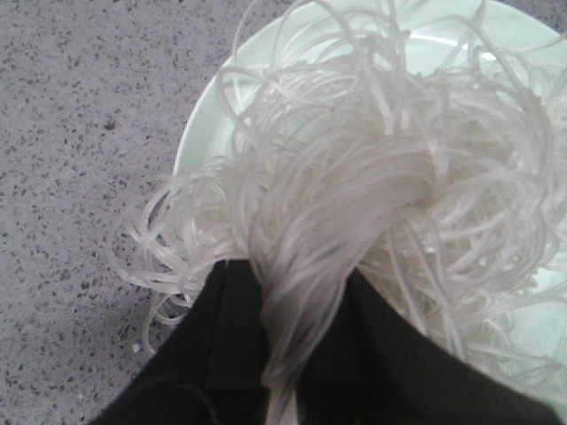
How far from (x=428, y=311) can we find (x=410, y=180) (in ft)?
0.136

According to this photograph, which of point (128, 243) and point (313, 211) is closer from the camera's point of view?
point (313, 211)

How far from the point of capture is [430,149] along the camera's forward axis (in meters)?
0.125

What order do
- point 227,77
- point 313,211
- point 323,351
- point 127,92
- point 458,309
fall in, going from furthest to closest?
point 127,92 → point 227,77 → point 458,309 → point 313,211 → point 323,351

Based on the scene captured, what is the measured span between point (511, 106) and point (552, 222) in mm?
43

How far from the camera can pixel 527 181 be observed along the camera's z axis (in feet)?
0.442

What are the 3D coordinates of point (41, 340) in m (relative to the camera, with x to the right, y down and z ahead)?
(-0.095, 0.058, 0.171)

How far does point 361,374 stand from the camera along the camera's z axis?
0.258ft

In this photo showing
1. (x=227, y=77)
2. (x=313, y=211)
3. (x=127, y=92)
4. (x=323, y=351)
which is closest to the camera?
(x=323, y=351)

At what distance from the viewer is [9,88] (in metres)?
0.200

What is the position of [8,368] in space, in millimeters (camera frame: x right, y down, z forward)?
(-107, 68, 169)

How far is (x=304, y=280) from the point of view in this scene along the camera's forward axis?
0.100 m

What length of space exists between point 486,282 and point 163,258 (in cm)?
11.8

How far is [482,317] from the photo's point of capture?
6.12 inches

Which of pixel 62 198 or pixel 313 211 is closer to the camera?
pixel 313 211

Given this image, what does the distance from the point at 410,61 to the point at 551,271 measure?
103mm

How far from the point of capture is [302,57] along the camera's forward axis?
0.594 feet

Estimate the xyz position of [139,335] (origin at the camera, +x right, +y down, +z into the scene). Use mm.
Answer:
(-56, 56, 171)

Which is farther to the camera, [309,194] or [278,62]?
[278,62]

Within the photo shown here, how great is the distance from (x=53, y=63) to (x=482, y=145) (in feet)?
0.613

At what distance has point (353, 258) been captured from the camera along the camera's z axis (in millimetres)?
105

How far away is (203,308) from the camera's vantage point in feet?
0.302

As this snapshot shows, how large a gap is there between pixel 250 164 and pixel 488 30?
121 millimetres
